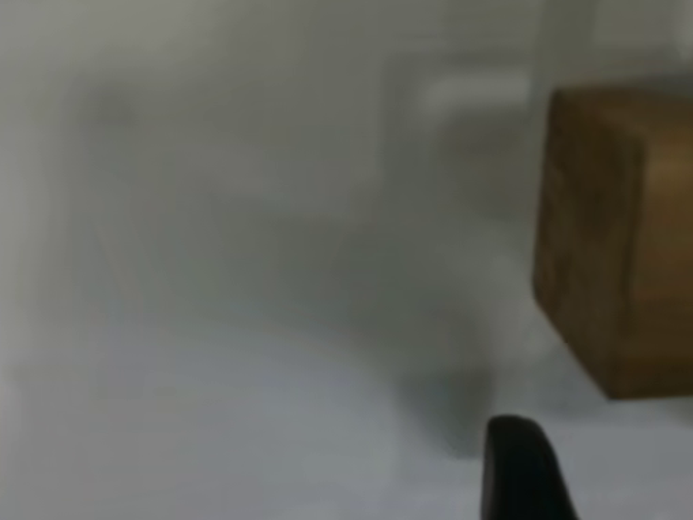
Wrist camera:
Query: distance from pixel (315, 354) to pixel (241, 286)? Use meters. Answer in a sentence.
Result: A straight line from pixel (315, 354) to pixel (241, 286) would be 0.016m long.
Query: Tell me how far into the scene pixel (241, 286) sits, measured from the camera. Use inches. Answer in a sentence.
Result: From the lens, pixel (241, 286) is about 4.9in away.
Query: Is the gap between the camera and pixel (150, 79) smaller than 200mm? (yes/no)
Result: Yes.
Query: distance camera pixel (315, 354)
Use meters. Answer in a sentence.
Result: Pixel (315, 354) sits 0.131m from the camera.
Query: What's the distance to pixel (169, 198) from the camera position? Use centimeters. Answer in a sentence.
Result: Measured from the camera, pixel (169, 198) is 12.0cm away.
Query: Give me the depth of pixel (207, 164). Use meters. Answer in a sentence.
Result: The distance from the camera to pixel (207, 164) is 0.118m.
